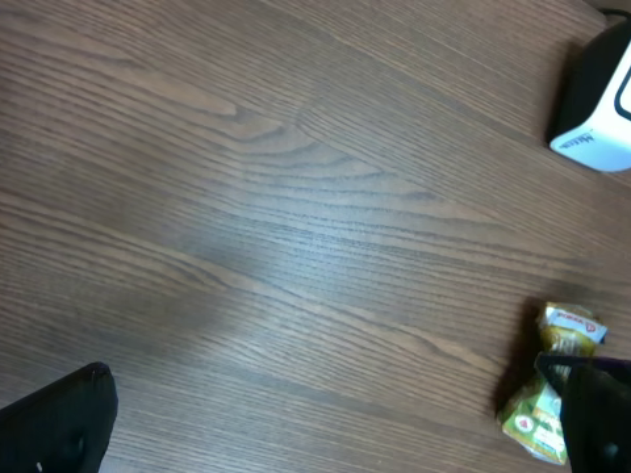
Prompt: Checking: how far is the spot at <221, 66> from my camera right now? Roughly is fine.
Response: approx. 34 cm

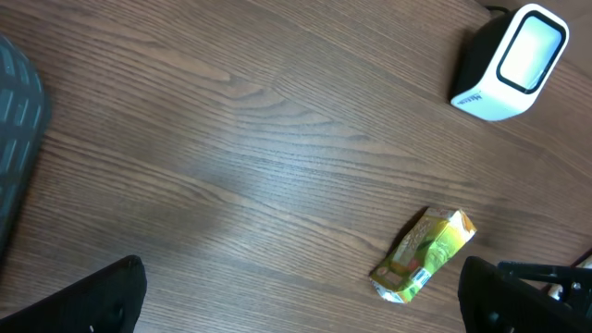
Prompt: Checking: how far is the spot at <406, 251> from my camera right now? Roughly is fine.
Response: approx. 37 cm

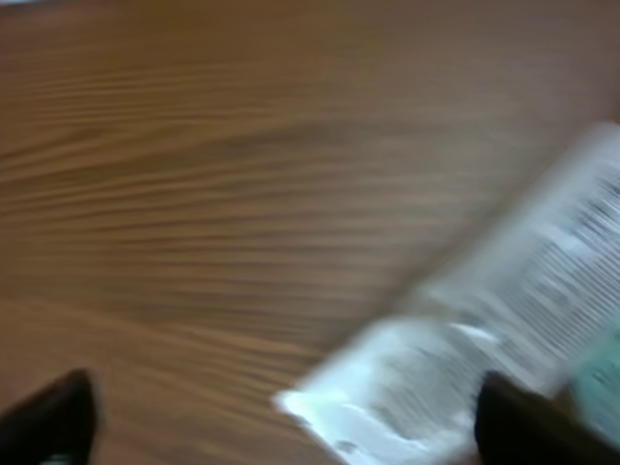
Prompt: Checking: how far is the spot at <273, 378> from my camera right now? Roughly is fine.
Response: approx. 25 cm

